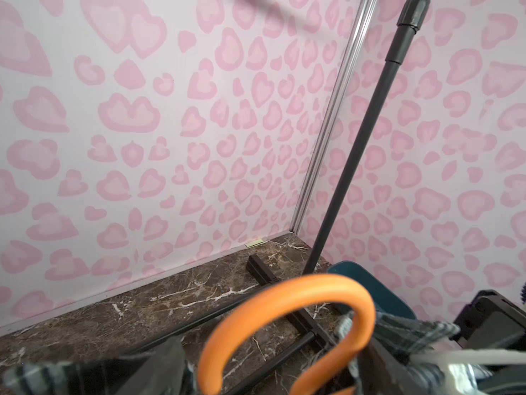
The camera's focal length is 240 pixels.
Question: As viewed from the wrist camera, by how much is the white clothespin at column 454, row 361 above or below the gripper's line?
Answer: 0.047 metres down.

Question: lateral offset of the white clothespin at column 454, row 361 from the gripper fingers?
Answer: 0.108 metres right.

